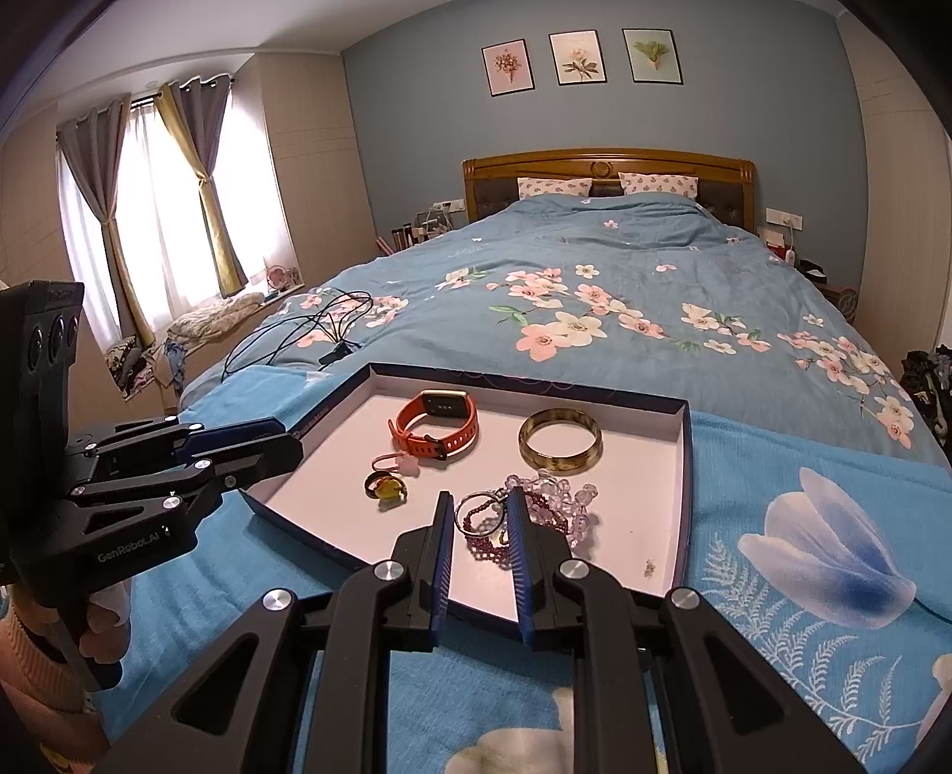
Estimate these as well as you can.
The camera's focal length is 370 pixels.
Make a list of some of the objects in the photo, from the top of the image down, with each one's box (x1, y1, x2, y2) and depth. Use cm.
- floral pillow: [619, 172, 698, 200], 154.2 cm
- floral pillow: [518, 177, 592, 200], 182.3 cm
- white shallow box: [243, 364, 692, 629], 19.7 cm
- orange smartwatch: [388, 389, 478, 460], 30.8 cm
- brown bangle: [518, 407, 603, 472], 24.4 cm
- pink hair tie: [372, 451, 419, 476], 26.7 cm

